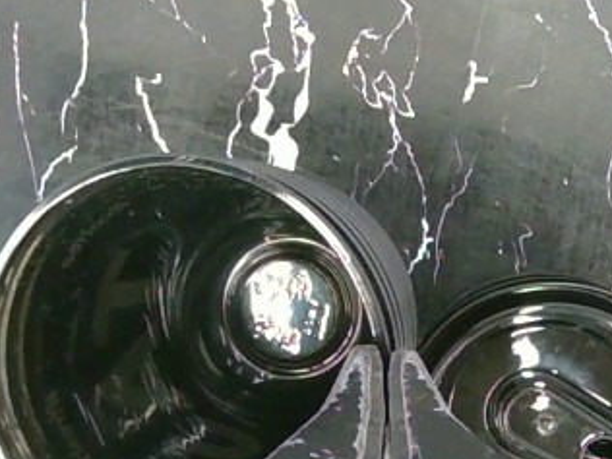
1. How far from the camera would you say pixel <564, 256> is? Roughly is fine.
~29 centimeters.
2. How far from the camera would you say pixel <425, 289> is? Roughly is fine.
~30 centimeters.
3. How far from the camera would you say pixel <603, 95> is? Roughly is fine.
~29 centimeters.
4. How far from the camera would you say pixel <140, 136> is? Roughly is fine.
~32 centimeters.
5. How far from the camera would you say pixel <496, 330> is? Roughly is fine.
~22 centimeters.
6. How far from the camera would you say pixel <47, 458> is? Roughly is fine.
~17 centimeters.
